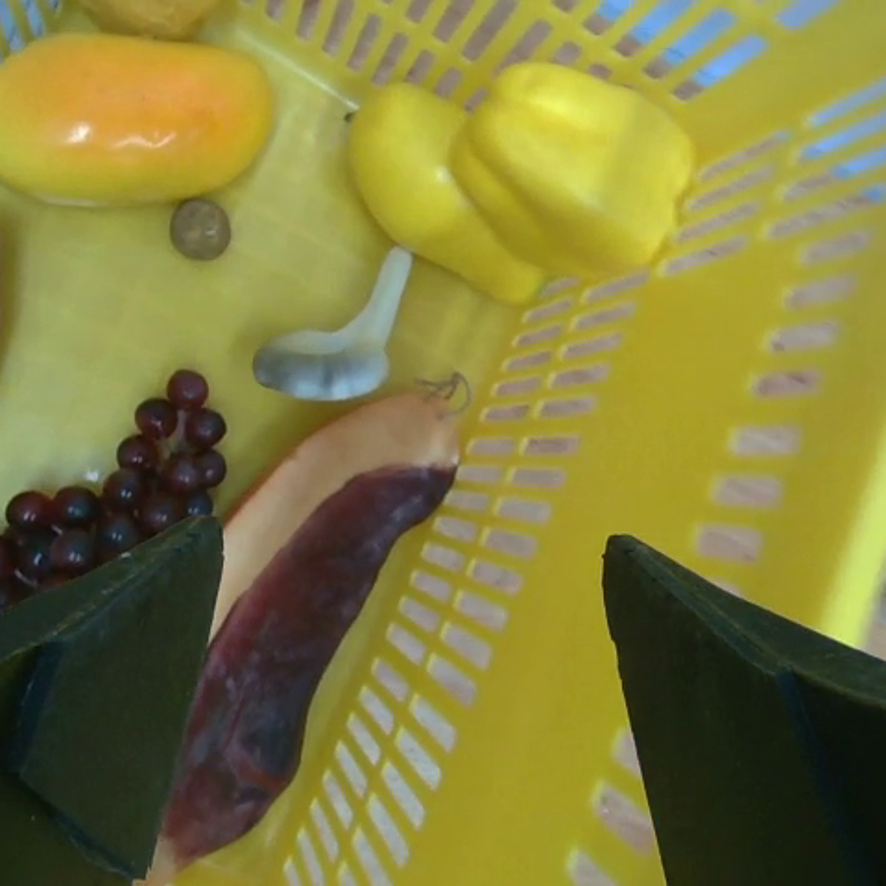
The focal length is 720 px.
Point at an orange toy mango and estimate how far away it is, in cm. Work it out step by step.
Position in the image: (87, 119)
Opposite edges: (122, 35), (122, 203)
Apparent span = 203 - 35 = 168 px
Physical span: about 6.4 cm
Depth = focal length * physical span / apparent span = 720 * 6.4 / 168 = 27.4 cm
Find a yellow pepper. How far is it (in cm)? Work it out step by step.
Position in the image: (574, 167)
Opposite edges: (470, 121), (673, 222)
Apparent span = sqrt((673 - 470)^2 + (222 - 121)^2) = 227 px
Physical span: about 9.0 cm
Depth = focal length * physical span / apparent span = 720 * 9.0 / 227 = 28.5 cm
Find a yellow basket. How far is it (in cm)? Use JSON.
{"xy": [730, 405], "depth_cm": 22.2}
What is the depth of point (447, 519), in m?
0.35
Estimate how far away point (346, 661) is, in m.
0.35
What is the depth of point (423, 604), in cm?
33.4
